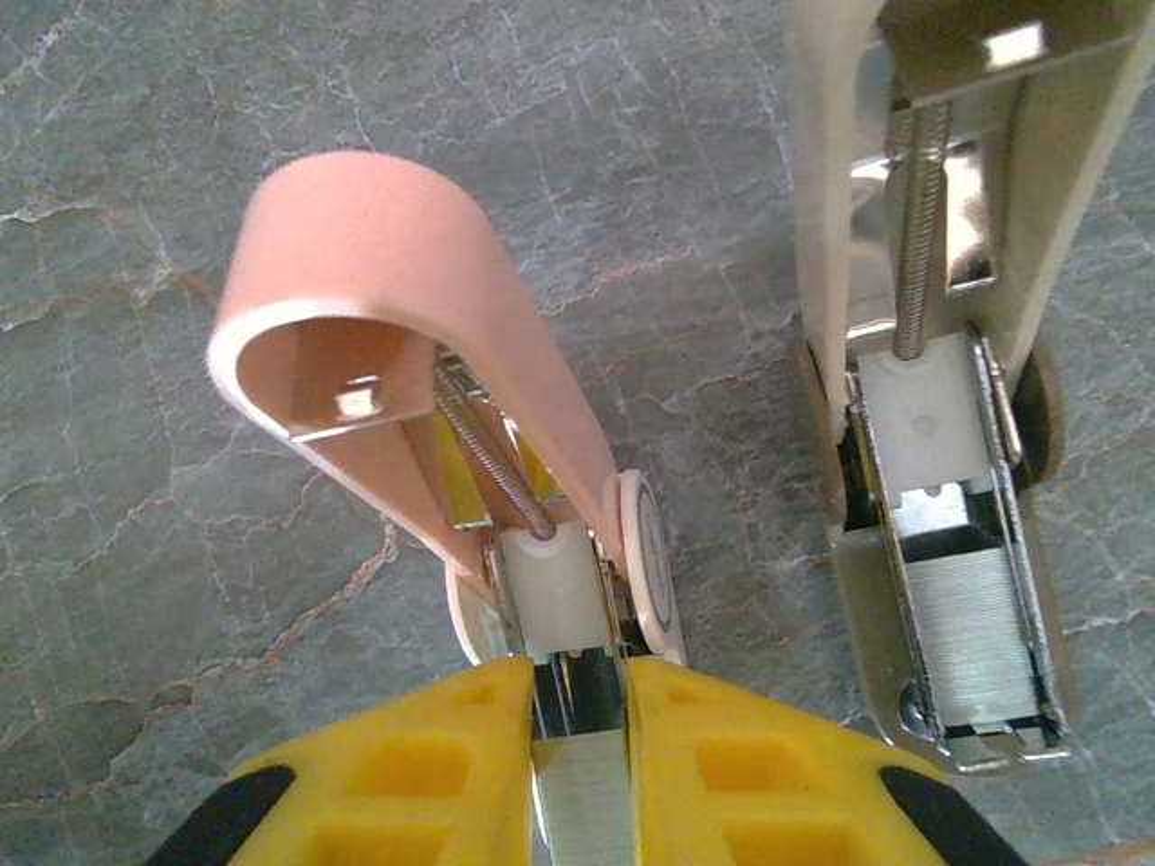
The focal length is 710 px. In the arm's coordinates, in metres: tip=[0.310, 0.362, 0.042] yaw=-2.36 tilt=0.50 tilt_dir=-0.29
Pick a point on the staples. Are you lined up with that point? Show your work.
Staples: pixel (582, 821)
Spot straight below the gripper: (587, 692)
Error right in the image ≈ -0.001 m
Error up in the image ≈ -0.016 m
Image right, in the arm's axes = (cos(yaw), sin(yaw)) = (cos(-2.36), sin(-2.36)) = (-0.710, -0.704)
Image up, in the arm's axes = (-sin(yaw), cos(yaw)) = (0.704, -0.710)
Move = error right × image right + error up × image up = -0.001 × (-0.710, -0.704) + (-0.016) × (0.704, -0.710) = (-0.011, 0.012) m
New position = tip + move = (0.310, 0.362) + (-0.011, 0.012) = (0.299, 0.374) m
Distance to move = √((-0.011)² + 0.012²) = 0.016 m
Lined up (within 0.02 m)? 0.016 < 0.02, so yes
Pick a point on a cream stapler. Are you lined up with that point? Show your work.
Cream stapler: pixel (822, 217)
Spot straight below the gripper: (587, 692)
Error right in the image ≈ 0.027 m
Error up in the image ≈ 0.053 m
Image right, in the arm's axes = (cos(yaw), sin(yaw)) = (cos(-2.36), sin(-2.36)) = (-0.710, -0.704)
Image up, in the arm's axes = (-sin(yaw), cos(yaw)) = (0.704, -0.710)
Move = error right × image right + error up × image up = 0.027 × (-0.710, -0.704) + 0.053 × (0.704, -0.710) = (0.018, -0.057) m
New position = tip + move = (0.310, 0.362) + (0.018, -0.057) = (0.328, 0.305) m
Distance to move = √(0.018² + (-0.057)²) = 0.060 m
Lined up (within 0.02 m)? 0.060 ≥ 0.02, so no
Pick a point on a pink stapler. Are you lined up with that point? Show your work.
Pink stapler: pixel (415, 271)
Spot straight below the gripper: (587, 692)
Error right in the image ≈ -0.002 m
Error up in the image ≈ 0.047 m
Image right, in the arm's axes = (cos(yaw), sin(yaw)) = (cos(-2.36), sin(-2.36)) = (-0.710, -0.704)
Image up, in the arm's axes = (-sin(yaw), cos(yaw)) = (0.704, -0.710)
Move = error right × image right + error up × image up = -0.002 × (-0.710, -0.704) + 0.047 × (0.704, -0.710) = (0.035, -0.032) m
New position = tip + move = (0.310, 0.362) + (0.035, -0.032) = (0.345, 0.330) m
Distance to move = √(0.035² + (-0.032)²) = 0.047 m
Lined up (within 0.02 m)? 0.047 ≥ 0.02, so no
